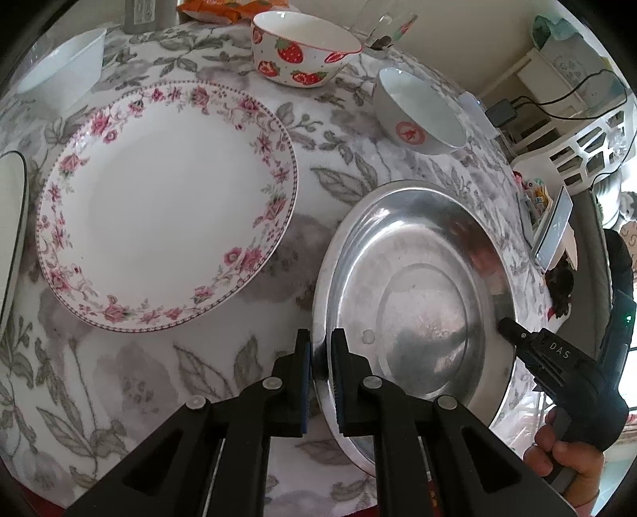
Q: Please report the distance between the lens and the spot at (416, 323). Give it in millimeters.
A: Roughly 178 mm.
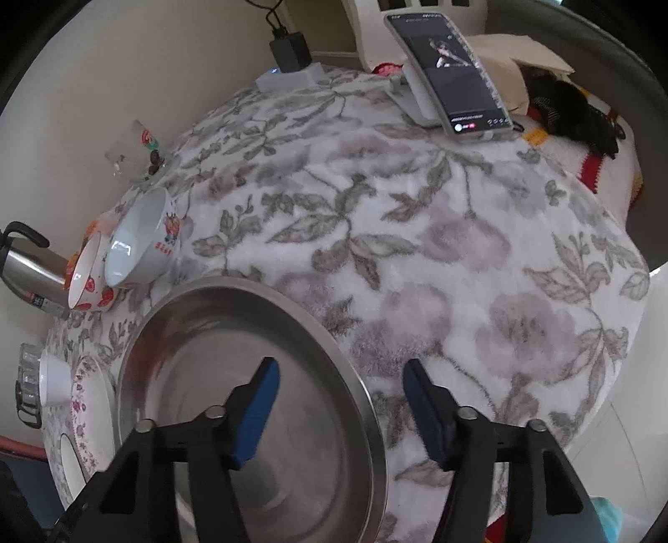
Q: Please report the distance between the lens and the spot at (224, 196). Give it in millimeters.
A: Roughly 237 mm.
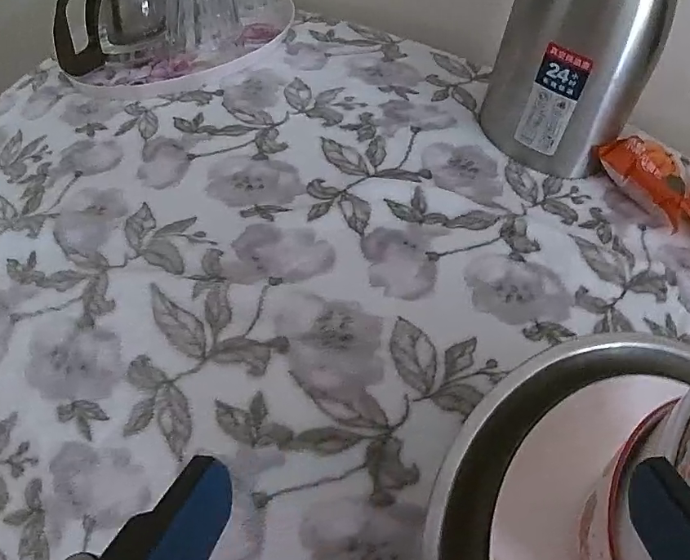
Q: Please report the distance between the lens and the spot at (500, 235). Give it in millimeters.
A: Roughly 349 mm.
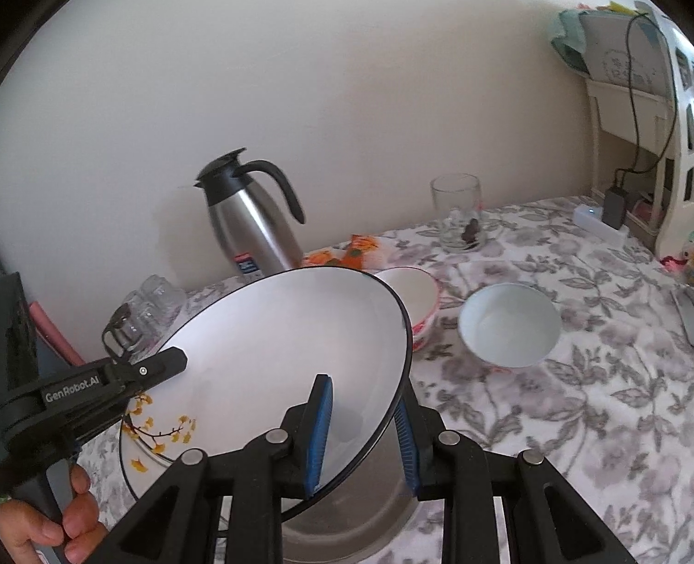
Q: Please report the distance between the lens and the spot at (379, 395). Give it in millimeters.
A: Roughly 110 mm.
